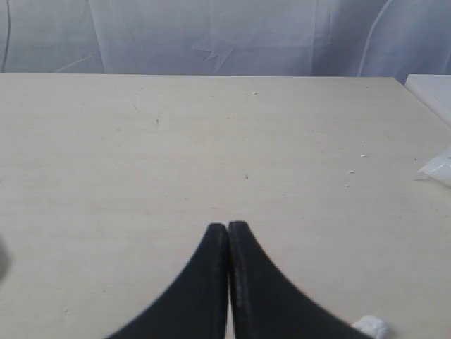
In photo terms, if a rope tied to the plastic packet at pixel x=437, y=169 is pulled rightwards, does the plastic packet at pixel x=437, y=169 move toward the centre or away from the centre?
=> Away from the centre
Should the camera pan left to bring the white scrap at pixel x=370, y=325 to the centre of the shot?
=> No
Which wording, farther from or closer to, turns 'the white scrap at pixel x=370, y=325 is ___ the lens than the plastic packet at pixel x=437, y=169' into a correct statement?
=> Closer to
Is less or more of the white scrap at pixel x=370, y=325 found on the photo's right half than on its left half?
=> More
